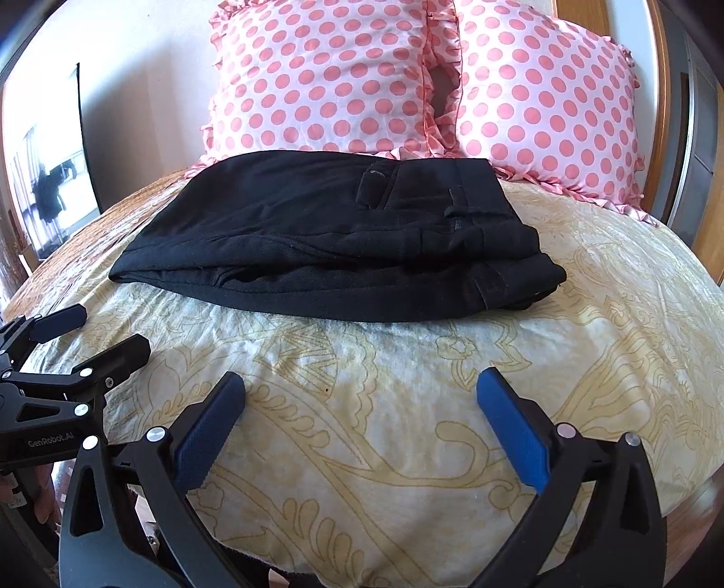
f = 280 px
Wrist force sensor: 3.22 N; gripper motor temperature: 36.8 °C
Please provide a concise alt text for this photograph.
A robotic gripper faces a folded black garment on a bed with two ruffled pillows behind it.

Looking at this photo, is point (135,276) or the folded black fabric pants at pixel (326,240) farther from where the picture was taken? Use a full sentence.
Between point (135,276) and the folded black fabric pants at pixel (326,240), the one lying at greater depth is point (135,276).

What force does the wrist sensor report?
3.22 N

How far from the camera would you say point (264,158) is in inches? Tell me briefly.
Along the camera's viewing axis, point (264,158) is 11.3 inches out.

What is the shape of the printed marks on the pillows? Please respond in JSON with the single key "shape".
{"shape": "round"}

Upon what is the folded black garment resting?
On the patterned bed cover

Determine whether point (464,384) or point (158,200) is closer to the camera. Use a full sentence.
Comparing point (464,384) and point (158,200), the smaller distance from the camera belongs to point (464,384).

